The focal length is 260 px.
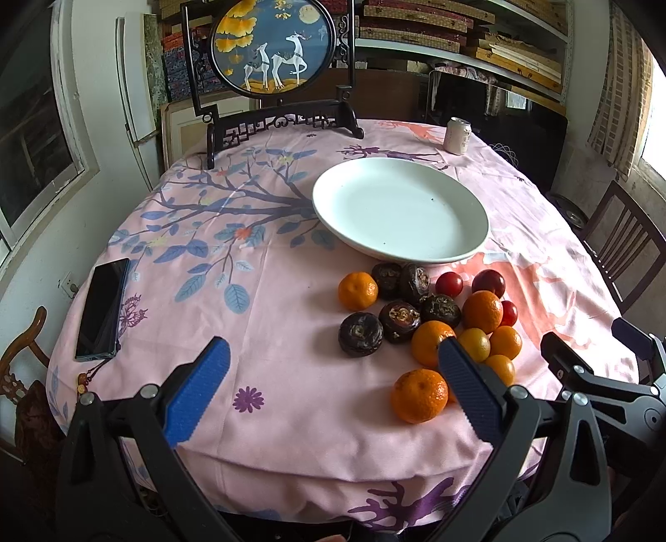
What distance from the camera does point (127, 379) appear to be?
18.0 centimetres

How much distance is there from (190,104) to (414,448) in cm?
162.4

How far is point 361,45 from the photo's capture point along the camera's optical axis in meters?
0.924

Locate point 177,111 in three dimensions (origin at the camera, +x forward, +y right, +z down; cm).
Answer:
(106.8, -89.5, -87.9)

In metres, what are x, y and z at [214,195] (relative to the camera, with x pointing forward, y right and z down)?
(0.412, -0.211, -0.124)

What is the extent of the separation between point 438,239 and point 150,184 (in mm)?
1625

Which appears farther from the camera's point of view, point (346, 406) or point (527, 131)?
point (527, 131)

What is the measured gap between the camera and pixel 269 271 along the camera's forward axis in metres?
0.287

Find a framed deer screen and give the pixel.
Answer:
[271, 46]

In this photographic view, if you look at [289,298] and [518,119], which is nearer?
[289,298]

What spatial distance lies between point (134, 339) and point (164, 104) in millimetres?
1643

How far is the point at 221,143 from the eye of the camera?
0.533 metres

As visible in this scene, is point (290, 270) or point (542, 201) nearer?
point (290, 270)

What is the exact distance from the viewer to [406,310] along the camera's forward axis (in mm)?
232

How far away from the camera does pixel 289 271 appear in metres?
0.287

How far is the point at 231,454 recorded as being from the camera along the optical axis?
0.148 meters

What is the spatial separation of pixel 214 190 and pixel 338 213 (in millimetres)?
249

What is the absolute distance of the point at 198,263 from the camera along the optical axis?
29.5 cm

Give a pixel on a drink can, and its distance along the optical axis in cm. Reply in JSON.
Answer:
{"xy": [457, 136], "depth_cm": 52.1}

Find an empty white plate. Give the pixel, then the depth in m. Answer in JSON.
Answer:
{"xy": [400, 211], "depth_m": 0.360}

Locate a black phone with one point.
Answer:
[103,309]
